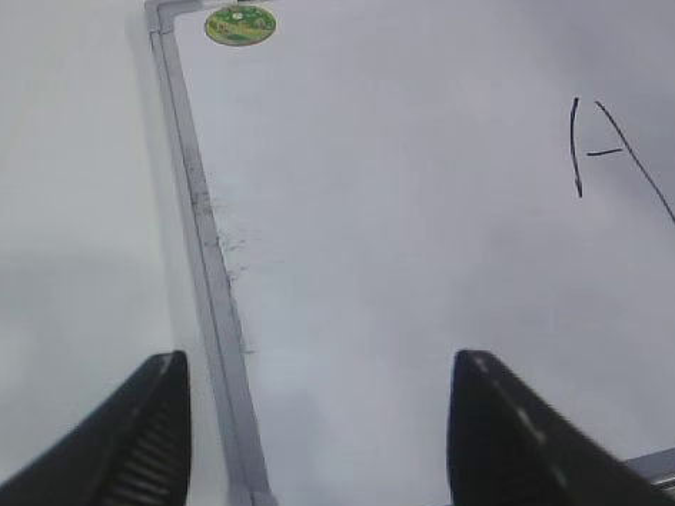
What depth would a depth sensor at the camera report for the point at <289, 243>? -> It's about 40 centimetres away.
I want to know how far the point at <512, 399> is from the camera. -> Roughly 10 centimetres from the viewpoint.
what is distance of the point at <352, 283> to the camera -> That's 38 centimetres.
